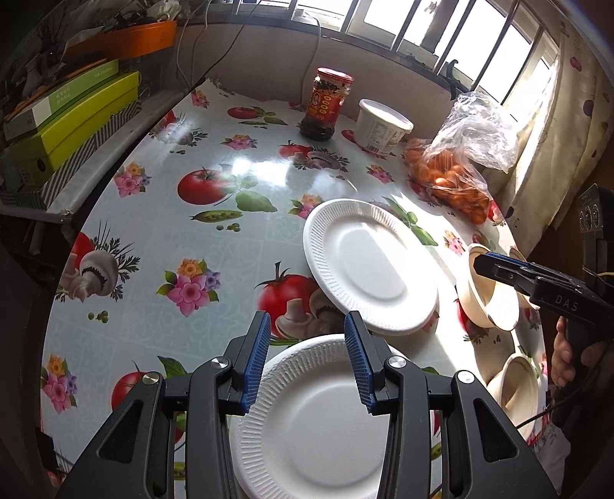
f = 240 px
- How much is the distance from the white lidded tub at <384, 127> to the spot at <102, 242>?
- Approx. 47.6 cm
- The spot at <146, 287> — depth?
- Approx. 18.3 cm
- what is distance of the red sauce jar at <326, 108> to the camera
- Approx. 34.8 cm
